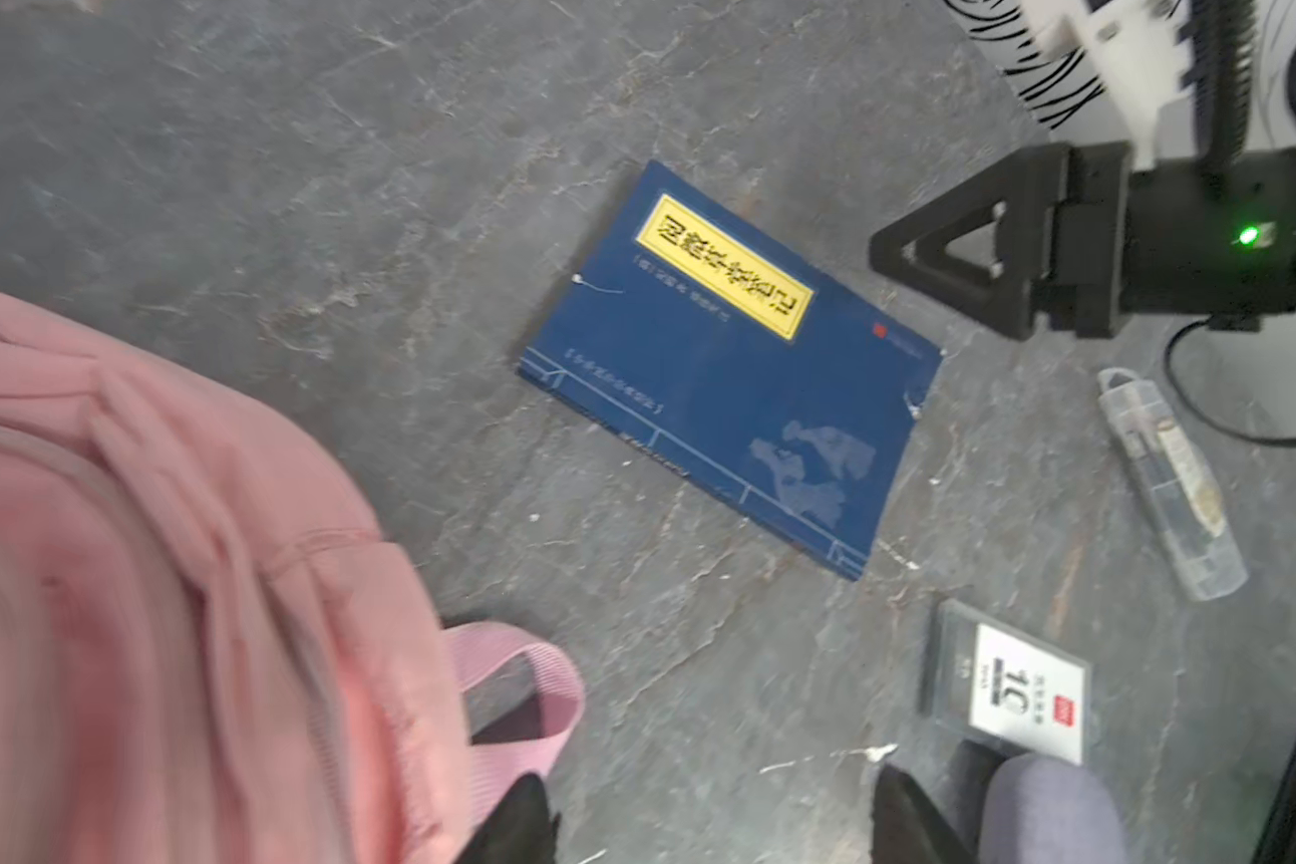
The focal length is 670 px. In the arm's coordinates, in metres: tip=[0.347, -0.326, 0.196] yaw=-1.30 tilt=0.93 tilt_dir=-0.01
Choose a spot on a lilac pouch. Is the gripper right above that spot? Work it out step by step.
Lilac pouch: at (1051, 835)
Spot straight below the gripper: (531, 764)
Error right in the picture ~ 0.211 m
Error up in the picture ~ -0.028 m
Picture right, in the arm's axes = (cos(yaw), sin(yaw)) = (cos(-1.30), sin(-1.30)) = (0.267, -0.964)
Picture up, in the arm's axes = (-sin(yaw), cos(yaw)) = (0.964, 0.267)
Move = error right * picture right + error up * picture up = 0.211 * (0.267, -0.964) + (-0.028) * (0.964, 0.267) = (0.029, -0.211) m
Goal = tip + move = (0.347, -0.326) + (0.029, -0.211) = (0.376, -0.537) m
Distance to move = sqrt(0.029**2 + (-0.211)**2) = 0.213 m
Lined up (within 0.02 m)? 0.213 >= 0.02, so no
